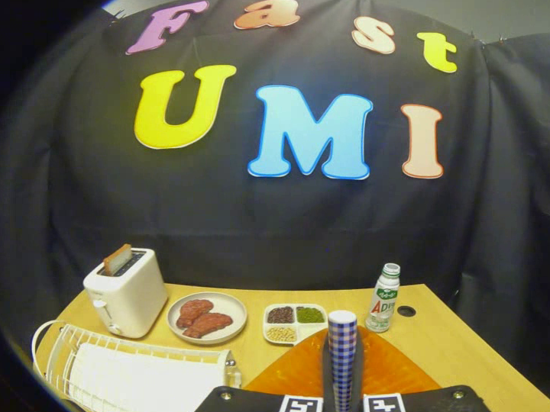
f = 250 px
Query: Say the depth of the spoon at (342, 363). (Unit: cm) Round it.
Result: 9 cm
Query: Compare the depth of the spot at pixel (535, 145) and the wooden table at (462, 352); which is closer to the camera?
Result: the wooden table at (462, 352)
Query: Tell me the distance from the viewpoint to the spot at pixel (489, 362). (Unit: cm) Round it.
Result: 27 cm
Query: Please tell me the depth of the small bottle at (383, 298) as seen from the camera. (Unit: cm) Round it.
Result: 44 cm
